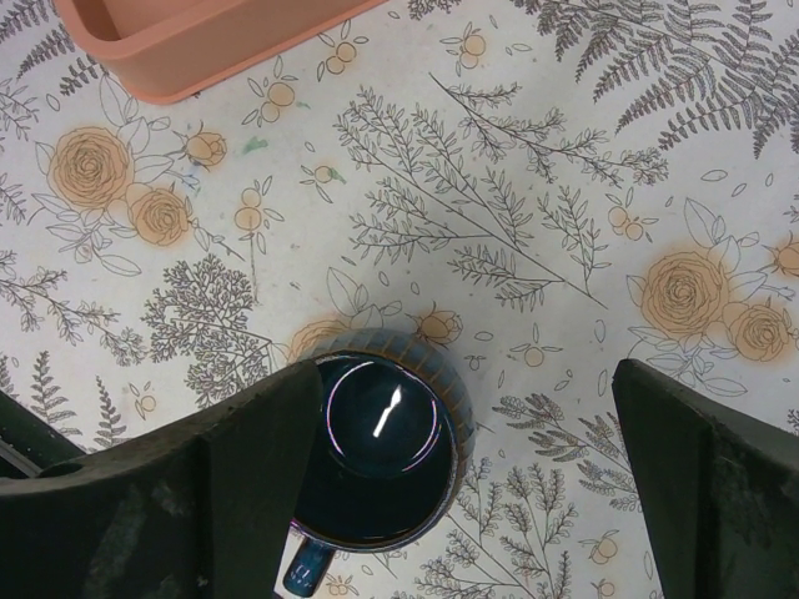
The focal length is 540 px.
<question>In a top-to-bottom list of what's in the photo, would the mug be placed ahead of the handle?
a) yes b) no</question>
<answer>a)</answer>
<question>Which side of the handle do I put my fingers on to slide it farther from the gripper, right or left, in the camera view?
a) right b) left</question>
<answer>a)</answer>
